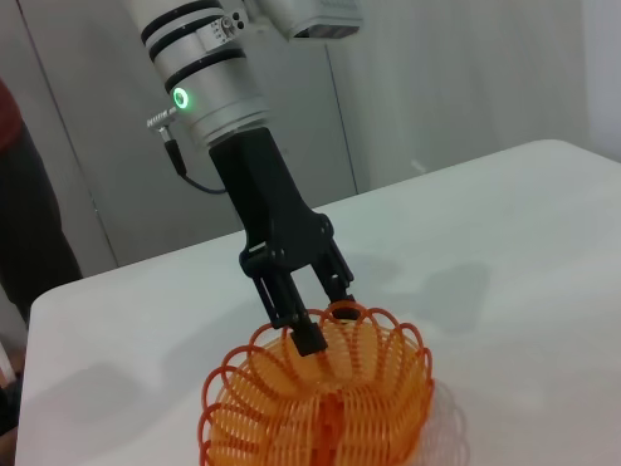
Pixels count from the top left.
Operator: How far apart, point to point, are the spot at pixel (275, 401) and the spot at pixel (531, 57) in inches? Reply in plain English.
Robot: About 26.4 inches apart.
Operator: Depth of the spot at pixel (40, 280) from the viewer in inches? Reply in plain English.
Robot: It's roughly 55.9 inches from the lens.
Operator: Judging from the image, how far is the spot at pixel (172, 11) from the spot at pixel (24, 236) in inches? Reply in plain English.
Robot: roughly 40.5 inches
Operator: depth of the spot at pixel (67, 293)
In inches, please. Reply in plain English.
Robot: Somewhere near 30.4 inches.
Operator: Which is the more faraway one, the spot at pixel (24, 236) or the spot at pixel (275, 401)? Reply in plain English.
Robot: The spot at pixel (24, 236), by depth.
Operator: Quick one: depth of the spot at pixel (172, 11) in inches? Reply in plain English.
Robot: Close to 17.1 inches.
